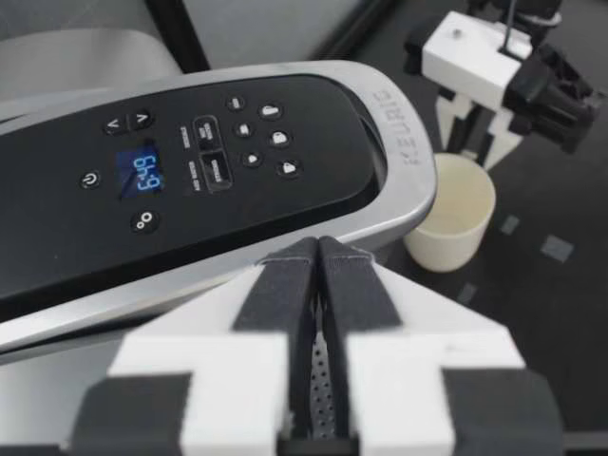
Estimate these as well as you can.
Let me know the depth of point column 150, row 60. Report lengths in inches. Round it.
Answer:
The camera's distance to point column 150, row 60 comes out to 12 inches.
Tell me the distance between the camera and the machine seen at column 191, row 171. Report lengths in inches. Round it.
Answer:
Measured from the camera, the machine seen at column 191, row 171 is 10 inches away.
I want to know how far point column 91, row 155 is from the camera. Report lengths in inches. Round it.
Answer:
The camera's distance to point column 91, row 155 comes out to 10 inches.
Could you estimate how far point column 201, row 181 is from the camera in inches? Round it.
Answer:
Point column 201, row 181 is at a depth of 10 inches.
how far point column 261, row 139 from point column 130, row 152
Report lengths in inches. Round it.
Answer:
The 3D distance between point column 261, row 139 and point column 130, row 152 comes to 2 inches.
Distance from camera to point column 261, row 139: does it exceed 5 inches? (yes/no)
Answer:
Yes.
